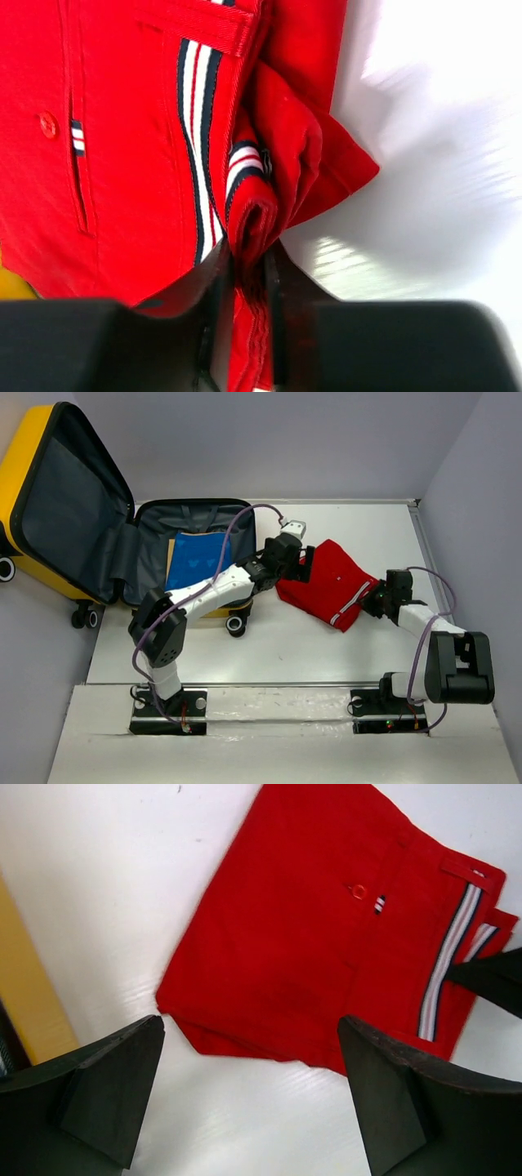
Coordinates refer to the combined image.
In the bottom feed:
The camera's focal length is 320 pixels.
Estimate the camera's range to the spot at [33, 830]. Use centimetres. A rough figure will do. approx. 28 cm
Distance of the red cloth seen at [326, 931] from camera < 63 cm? yes
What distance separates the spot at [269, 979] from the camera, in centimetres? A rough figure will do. approx. 28 cm
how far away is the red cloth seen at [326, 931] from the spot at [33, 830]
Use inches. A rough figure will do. approx. 11 in
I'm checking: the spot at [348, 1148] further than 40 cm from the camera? no
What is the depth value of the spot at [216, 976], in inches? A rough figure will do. approx. 11 in
